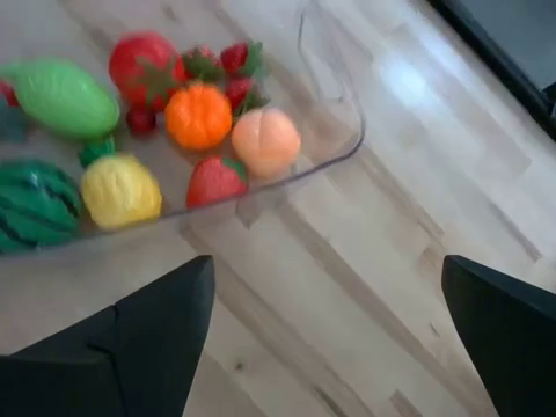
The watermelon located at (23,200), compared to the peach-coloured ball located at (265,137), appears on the left side in the image.
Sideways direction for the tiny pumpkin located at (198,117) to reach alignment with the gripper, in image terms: right.
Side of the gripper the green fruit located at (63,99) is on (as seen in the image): left
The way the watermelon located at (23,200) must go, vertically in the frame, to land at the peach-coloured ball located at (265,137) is up.
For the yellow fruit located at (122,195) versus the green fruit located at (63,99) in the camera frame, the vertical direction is down.
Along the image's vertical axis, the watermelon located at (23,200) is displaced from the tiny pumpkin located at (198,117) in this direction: down.
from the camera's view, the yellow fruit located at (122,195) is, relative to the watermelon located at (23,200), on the right.
